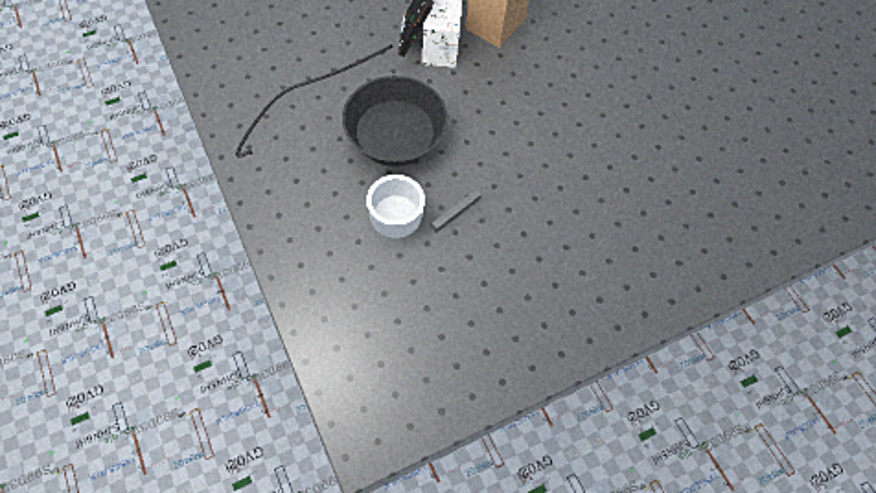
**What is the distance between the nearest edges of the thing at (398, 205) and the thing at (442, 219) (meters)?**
0.013 m

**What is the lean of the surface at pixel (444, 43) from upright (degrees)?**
0°

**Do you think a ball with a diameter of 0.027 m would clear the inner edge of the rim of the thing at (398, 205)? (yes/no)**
yes

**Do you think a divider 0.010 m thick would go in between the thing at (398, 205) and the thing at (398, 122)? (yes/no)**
yes

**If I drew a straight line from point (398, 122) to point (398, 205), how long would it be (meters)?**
0.116 m

